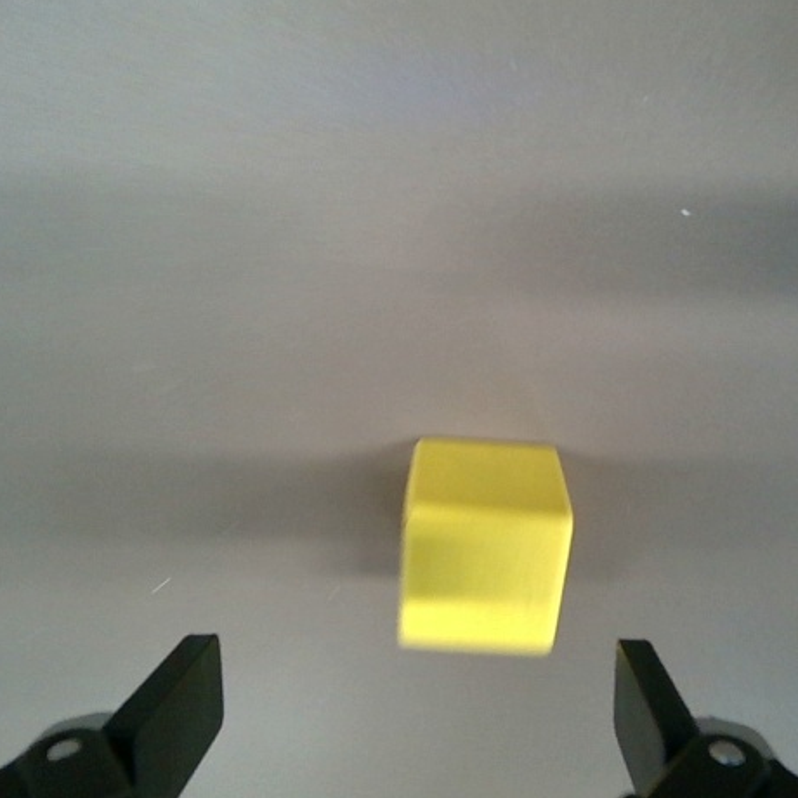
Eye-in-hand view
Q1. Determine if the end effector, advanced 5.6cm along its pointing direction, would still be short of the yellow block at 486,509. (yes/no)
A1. No.

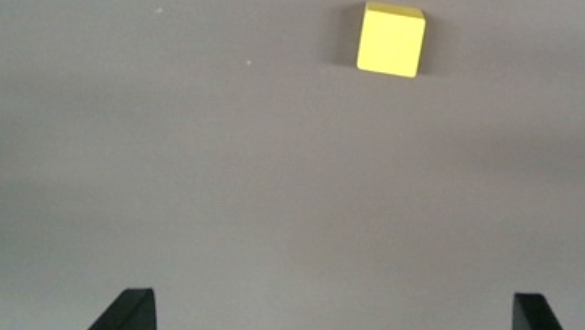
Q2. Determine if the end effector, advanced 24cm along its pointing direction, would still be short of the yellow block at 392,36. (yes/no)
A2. Yes.

